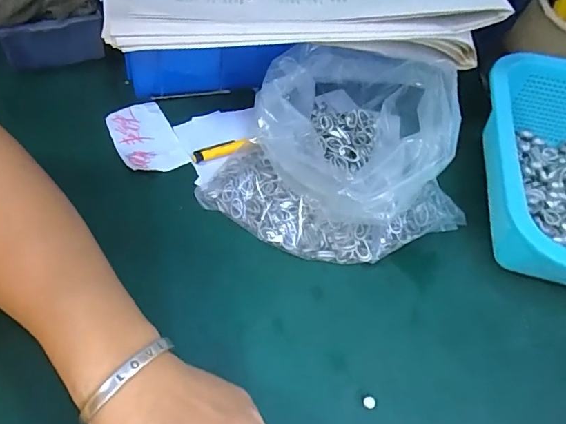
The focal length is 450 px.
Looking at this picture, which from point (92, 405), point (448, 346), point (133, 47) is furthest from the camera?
point (448, 346)

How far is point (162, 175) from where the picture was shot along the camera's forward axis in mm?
361

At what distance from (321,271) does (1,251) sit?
218mm

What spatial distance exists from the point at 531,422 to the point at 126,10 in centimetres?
38.8

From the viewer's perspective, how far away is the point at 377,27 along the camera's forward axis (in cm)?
32.5

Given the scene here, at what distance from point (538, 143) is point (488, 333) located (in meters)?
0.188

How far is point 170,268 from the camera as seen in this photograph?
1.067ft

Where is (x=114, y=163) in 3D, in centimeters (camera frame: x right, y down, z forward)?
(-13.9, -4.0, 35.0)

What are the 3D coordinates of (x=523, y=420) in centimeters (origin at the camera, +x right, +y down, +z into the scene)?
(14.6, 13.0, 32.6)

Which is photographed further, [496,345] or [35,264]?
[496,345]

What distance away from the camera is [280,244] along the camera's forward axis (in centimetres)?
34.6

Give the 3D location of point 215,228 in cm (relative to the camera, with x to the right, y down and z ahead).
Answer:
(-5.4, 1.2, 34.7)

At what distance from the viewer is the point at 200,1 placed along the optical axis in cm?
31.9

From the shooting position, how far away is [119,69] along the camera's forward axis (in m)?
0.406

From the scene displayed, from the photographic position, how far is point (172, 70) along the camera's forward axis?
0.398 m

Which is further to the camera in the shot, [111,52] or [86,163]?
[111,52]

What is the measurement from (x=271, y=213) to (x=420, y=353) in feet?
0.448

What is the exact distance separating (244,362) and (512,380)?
176mm

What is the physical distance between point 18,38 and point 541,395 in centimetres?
48.3

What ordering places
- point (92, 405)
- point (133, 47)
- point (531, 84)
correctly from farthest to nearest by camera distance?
point (531, 84)
point (133, 47)
point (92, 405)

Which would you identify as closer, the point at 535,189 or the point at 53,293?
the point at 53,293

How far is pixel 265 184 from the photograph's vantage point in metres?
0.352

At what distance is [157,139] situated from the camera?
1.230 ft
